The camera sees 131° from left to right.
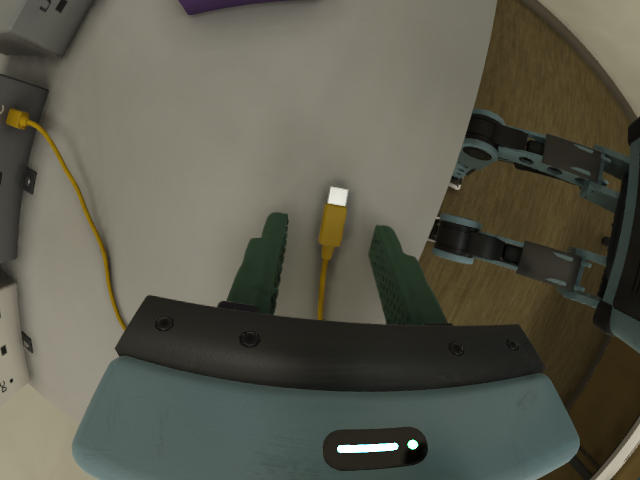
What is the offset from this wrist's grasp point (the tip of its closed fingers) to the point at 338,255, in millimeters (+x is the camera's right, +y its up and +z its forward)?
(8, -14, 49)

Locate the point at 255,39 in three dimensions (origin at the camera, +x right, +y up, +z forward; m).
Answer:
(-0.049, 0.153, 0.171)

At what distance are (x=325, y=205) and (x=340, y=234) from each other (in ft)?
0.071

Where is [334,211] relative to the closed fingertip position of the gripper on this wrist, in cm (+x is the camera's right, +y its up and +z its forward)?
(0.4, 1.6, 3.1)

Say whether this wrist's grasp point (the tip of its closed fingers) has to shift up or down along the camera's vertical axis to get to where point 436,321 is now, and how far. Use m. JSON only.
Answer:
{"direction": "down", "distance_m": 0.031}

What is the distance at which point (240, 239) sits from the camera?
19.6 centimetres

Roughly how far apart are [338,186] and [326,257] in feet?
0.160

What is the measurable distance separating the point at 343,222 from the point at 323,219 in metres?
0.013

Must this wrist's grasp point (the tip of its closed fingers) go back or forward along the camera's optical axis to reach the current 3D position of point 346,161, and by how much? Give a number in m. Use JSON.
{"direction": "forward", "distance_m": 0.038}

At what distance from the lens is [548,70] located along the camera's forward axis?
882 millimetres

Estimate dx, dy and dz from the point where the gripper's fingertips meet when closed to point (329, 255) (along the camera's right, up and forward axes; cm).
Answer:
(0.1, -1.3, 3.8)

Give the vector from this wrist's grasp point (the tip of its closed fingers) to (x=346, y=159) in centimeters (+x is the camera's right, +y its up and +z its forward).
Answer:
(1.3, 5.4, 3.8)

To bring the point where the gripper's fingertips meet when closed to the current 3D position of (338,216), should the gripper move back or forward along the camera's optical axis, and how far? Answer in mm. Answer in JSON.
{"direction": "forward", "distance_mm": 31}

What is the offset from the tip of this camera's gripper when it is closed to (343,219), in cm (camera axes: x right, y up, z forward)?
(1.0, 1.1, 3.2)

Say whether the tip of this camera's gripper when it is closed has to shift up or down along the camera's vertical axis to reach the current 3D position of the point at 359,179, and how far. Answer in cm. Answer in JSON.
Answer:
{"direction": "up", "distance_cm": 4.0}

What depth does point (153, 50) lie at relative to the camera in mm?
166

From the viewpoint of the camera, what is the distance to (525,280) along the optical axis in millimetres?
1042

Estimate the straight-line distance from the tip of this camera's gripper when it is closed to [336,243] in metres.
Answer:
0.035

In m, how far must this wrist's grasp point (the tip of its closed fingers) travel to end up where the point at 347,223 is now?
0.048

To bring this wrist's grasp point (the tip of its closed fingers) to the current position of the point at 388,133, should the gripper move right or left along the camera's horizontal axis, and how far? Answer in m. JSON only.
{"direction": "right", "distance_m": 0.044}
